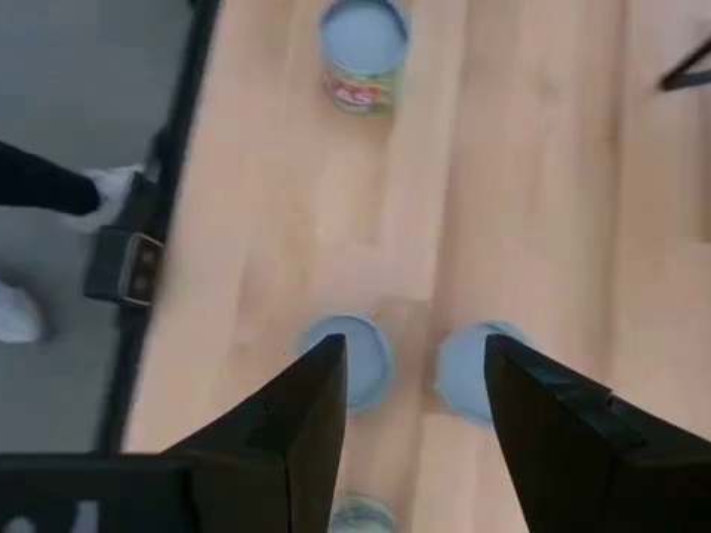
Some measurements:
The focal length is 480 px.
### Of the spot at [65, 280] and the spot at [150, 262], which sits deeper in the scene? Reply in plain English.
The spot at [65, 280], I'd say.

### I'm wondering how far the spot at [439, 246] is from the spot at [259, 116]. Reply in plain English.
Around 170 millimeters, point to point.

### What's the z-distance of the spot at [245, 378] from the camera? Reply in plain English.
340 millimeters, roughly.

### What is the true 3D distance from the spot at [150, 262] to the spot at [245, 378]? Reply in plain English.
About 101 millimeters apart.

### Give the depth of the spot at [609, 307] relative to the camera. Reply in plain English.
Estimated at 357 millimeters.

